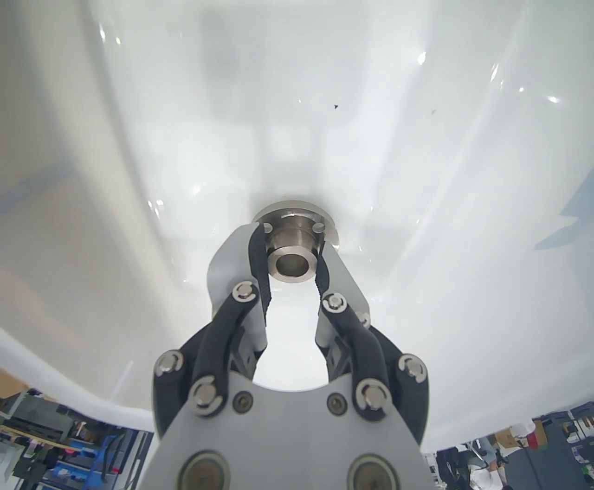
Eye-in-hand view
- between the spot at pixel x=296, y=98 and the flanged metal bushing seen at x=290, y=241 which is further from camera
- It's the flanged metal bushing seen at x=290, y=241.
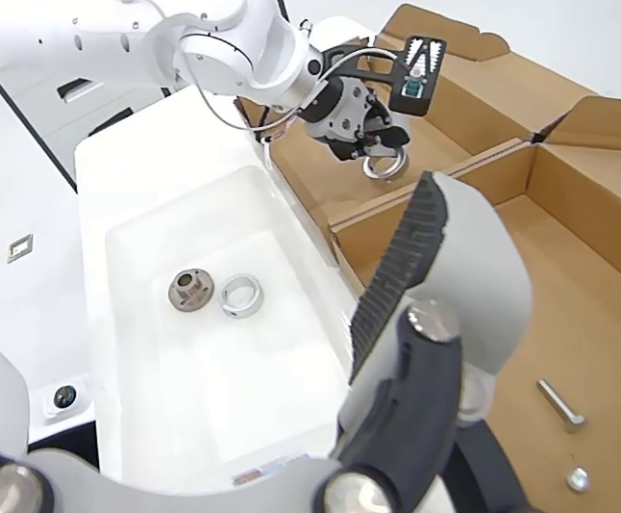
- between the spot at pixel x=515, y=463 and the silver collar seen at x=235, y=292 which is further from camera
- It's the silver collar seen at x=235, y=292.
